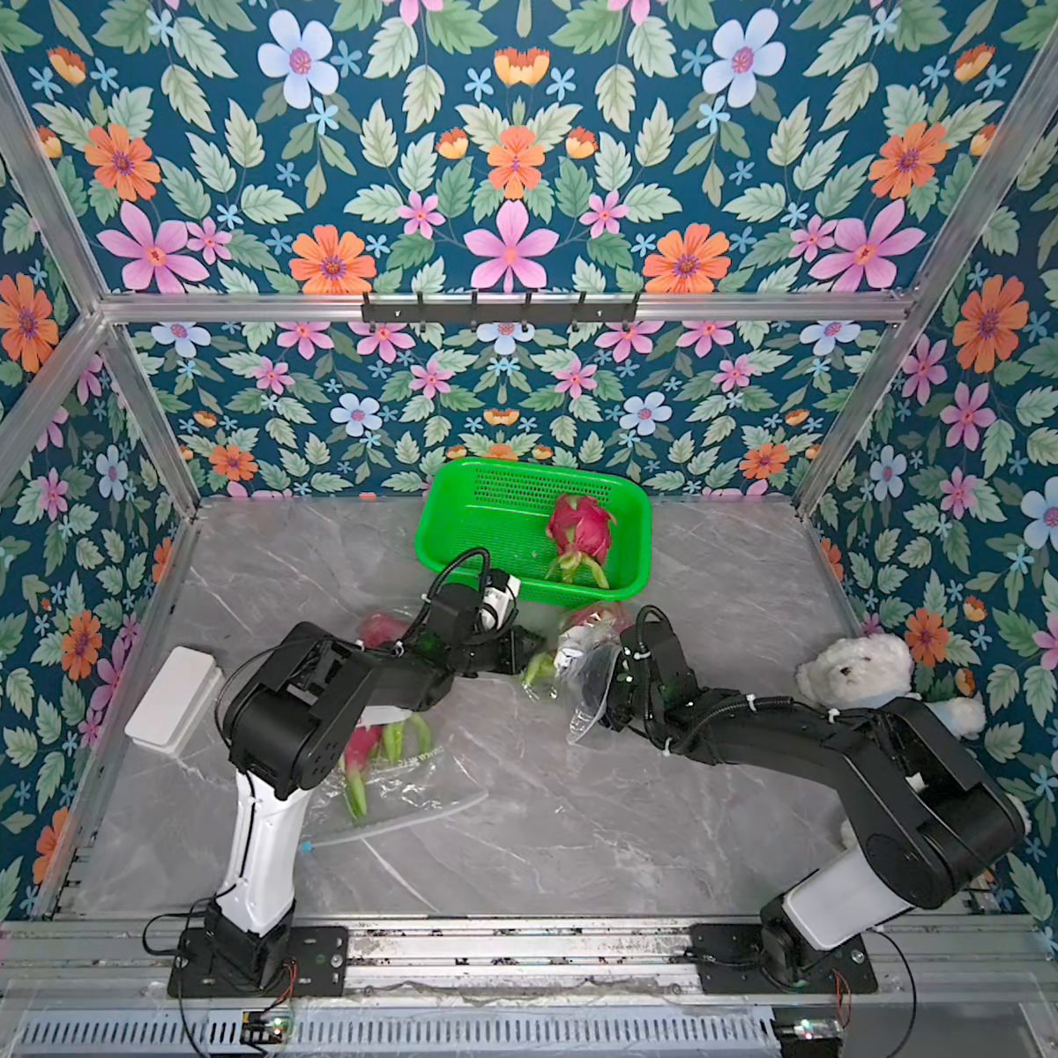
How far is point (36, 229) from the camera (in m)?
0.839
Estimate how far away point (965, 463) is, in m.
0.878
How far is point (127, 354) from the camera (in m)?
1.000
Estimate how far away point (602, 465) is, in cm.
119.2
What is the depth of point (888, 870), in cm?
47.5
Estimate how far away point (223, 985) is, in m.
0.731
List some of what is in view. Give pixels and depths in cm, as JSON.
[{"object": "black hook rail", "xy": [525, 313], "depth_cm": 93.2}, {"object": "aluminium front rail", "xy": [55, 988], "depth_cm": 74.2}]
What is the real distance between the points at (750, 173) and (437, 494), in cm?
64.2
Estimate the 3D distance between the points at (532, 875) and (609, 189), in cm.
88.3
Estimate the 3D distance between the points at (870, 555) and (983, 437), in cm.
27.8
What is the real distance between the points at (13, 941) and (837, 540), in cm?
136.9
